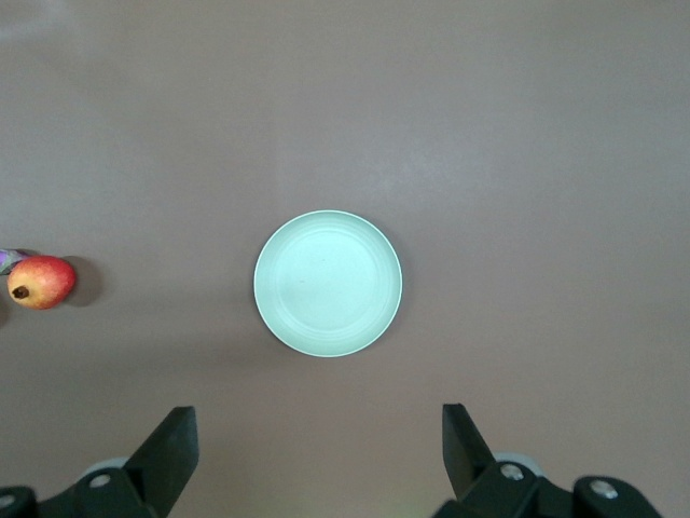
If the robot kept only the right half of the image, would the fruit at (41, 280) still be visible?

no

Which would use up less space in a suitcase: the fruit at (41, 280) or the green plate at (327, 275)?

the fruit

If one sentence says the fruit at (41, 280) is not left of centre and another says the fruit at (41, 280) is not right of centre, which sentence is correct, the first or the second?

the second

When packing a bag, which of the green plate at (327, 275) or the fruit at (41, 280) is the bulkier item to fit in?

the green plate

